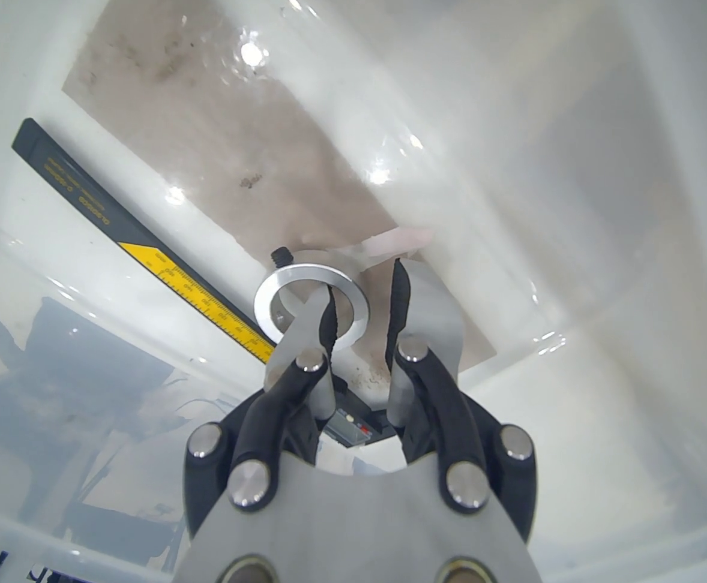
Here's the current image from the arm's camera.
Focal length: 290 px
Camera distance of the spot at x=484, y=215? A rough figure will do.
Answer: I'd estimate 11 cm.
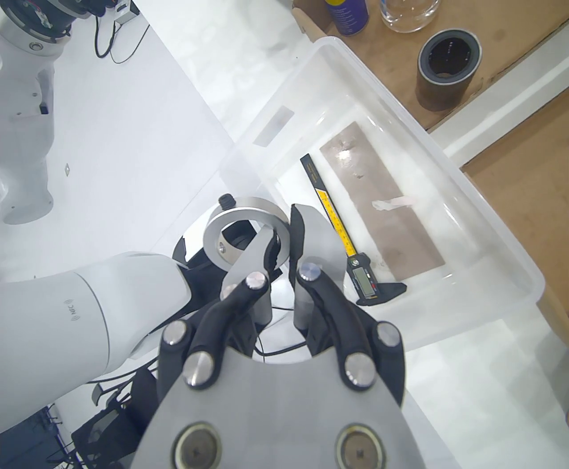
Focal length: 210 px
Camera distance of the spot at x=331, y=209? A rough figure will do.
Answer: I'd estimate 30 cm.
